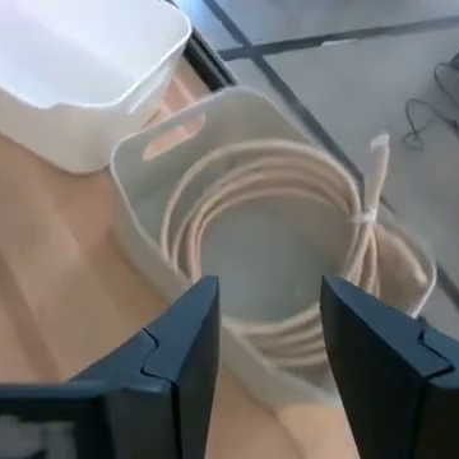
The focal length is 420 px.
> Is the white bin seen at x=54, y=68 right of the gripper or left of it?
My answer: left.
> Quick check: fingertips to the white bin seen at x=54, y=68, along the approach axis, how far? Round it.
Approximately 11 in.
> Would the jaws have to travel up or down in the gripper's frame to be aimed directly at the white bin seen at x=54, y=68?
Shift up.
